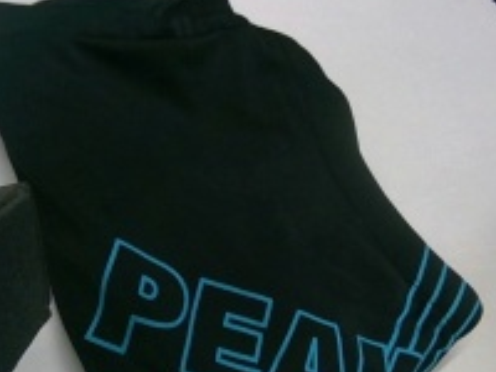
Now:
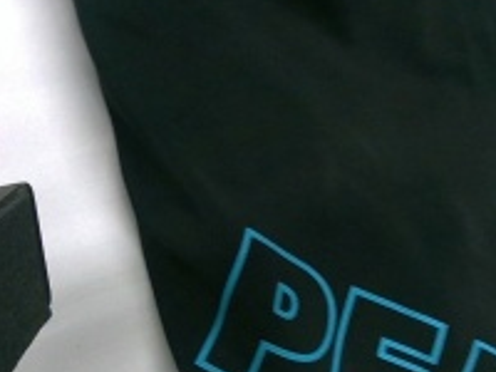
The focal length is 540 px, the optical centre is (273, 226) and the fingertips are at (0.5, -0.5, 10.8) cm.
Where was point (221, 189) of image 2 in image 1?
[96, 213]
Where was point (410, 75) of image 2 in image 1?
[241, 131]
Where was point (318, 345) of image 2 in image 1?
[176, 317]
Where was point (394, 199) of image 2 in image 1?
[231, 216]
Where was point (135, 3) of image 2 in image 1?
[28, 94]
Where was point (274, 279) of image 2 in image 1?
[138, 272]
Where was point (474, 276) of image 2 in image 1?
[297, 266]
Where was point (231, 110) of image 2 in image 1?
[102, 160]
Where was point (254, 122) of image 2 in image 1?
[119, 167]
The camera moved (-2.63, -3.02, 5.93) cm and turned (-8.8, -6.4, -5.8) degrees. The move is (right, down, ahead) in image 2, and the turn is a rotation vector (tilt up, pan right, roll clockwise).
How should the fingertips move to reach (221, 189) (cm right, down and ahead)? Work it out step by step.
Match in image 1: (96, 213)
Lens distortion: small
Corrected for the turn = (96, 213) rotated by (8.8, 6.4, 5.8) degrees = (165, 116)
Parallax in y = 116 - 189 = -73 px
Pixels from centre = 116 - 226 = -110 px
Depth = (focal length * move down - pixels from centre * move ahead) / parallax = (540 * (-3.02) - (-110) * 5.93) / (-73) = (-1630.8 - (-652.3)) / (-73) = -978.5 / (-73) = 13.4 cm
Right of the camera = (x - centre x) * depth / focal length = (221 - 273) * 13.4 / 540 = -1.3 cm
Down from the camera = (y - centre y) * depth / focal length = (189 - 226) * 13.4 / 540 = -0.9 cm
From the fingertips = (right, down, depth) - fingertips = (-1.3, -0.9, 13.4) - (0.5, -0.5, 10.8) = (-1.8, -0.4, 2.6) cm
If I closed now, would that point be between the fingertips? no
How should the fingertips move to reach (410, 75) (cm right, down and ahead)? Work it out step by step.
Match in image 1: (241, 131)
Lens distortion: small
Corrected for the turn = (241, 131) rotated by (8.8, 6.4, 5.8) degrees = (316, 43)
Parallax in x = 316 - 410 = -94 px
Pixels from centre = 316 - 273 = 43 px
Depth = (focal length * move right - pixels from centre * move ahead) / parallax = (540 * (-2.63) - 43 * 5.93) / (-94) = (-1420.2 - 254.99) / (-94) = -1675.19 / (-94) = 17.8 cm
Right of the camera = (x - centre x) * depth / focal length = (410 - 273) * 17.8 / 540 = 4.5 cm
Down from the camera = (y - centre y) * depth / focal length = (75 - 226) * 17.8 / 540 = -5.0 cm
From the fingertips = (right, down, depth) - fingertips = (4.5, -5.0, 17.8) - (0.5, -0.5, 10.8) = (4.0, -4.5, 7.0) cm
If I closed now, would that point be between the fingertips? no
